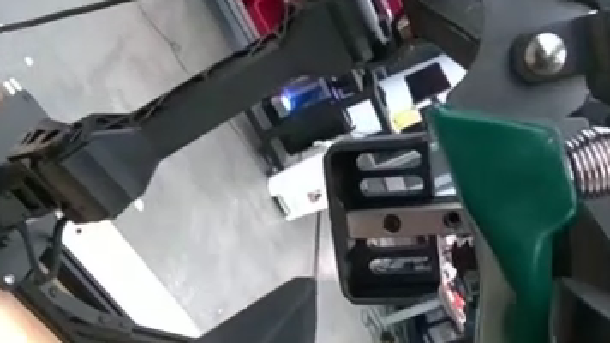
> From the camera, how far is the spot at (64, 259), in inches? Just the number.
24.2
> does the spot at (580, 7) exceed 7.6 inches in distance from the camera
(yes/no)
No.
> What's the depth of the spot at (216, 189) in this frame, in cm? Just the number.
323.1
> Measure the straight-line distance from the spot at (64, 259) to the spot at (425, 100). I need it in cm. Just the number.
357.3
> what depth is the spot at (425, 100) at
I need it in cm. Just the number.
395.2
